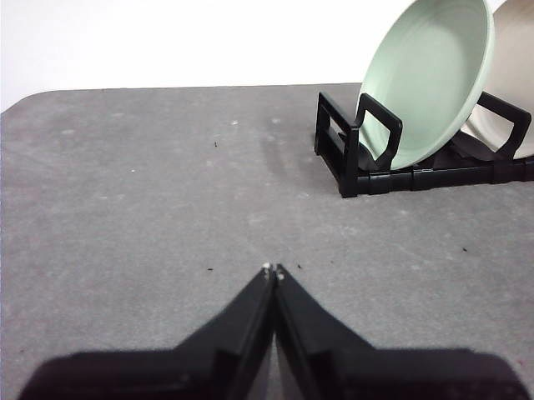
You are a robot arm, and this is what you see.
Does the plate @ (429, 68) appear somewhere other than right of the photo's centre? No.
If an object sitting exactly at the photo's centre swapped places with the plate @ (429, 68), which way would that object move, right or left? Right.
